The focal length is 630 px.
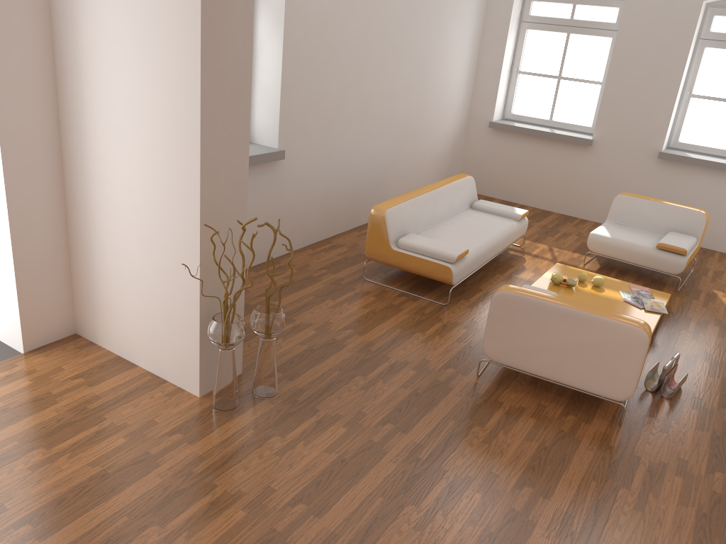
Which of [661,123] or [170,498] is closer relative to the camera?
[170,498]

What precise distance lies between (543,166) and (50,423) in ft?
21.8

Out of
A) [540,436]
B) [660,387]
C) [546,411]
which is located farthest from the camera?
[660,387]

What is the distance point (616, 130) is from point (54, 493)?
7.02 meters

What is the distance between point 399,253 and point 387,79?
224 cm

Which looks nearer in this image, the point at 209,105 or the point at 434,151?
the point at 209,105

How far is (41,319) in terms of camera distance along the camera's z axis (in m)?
3.84

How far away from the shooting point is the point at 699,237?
618cm

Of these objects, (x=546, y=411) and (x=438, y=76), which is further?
(x=438, y=76)

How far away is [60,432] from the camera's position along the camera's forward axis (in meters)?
3.16

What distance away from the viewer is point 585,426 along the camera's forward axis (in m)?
3.68

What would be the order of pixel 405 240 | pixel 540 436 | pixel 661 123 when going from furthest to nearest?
pixel 661 123
pixel 405 240
pixel 540 436

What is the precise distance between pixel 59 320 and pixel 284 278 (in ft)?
6.02

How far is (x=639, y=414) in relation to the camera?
3855mm

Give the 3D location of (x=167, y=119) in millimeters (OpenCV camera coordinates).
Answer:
(-965, -755, 3105)

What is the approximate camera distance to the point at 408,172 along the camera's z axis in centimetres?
745

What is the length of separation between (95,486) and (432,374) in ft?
6.83

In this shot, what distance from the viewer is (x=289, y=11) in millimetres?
4937

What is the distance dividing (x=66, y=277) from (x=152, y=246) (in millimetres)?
858

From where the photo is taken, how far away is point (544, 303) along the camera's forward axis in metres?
3.68

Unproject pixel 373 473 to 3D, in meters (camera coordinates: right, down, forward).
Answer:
(0.05, 1.00, 3.11)

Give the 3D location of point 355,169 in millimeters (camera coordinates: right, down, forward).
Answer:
(-76, -1047, 6427)

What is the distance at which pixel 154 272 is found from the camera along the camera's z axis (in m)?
3.48
